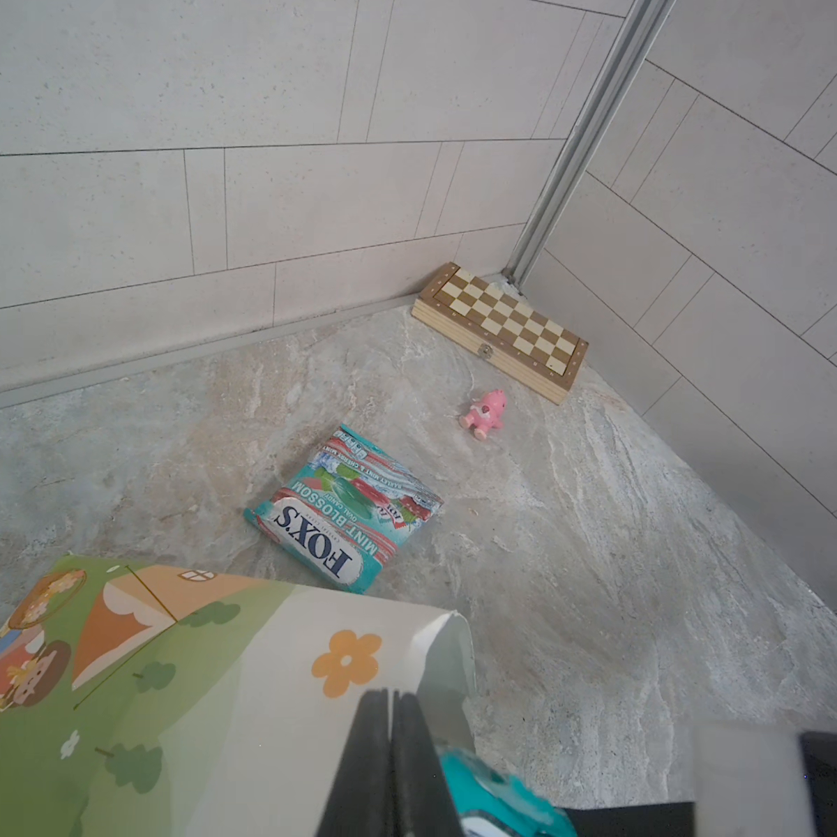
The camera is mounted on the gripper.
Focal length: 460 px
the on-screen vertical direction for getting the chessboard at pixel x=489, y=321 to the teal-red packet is down
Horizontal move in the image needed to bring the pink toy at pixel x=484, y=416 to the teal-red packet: left.
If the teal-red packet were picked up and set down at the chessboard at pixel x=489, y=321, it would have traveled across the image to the right.
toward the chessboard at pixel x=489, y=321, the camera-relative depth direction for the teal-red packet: farther
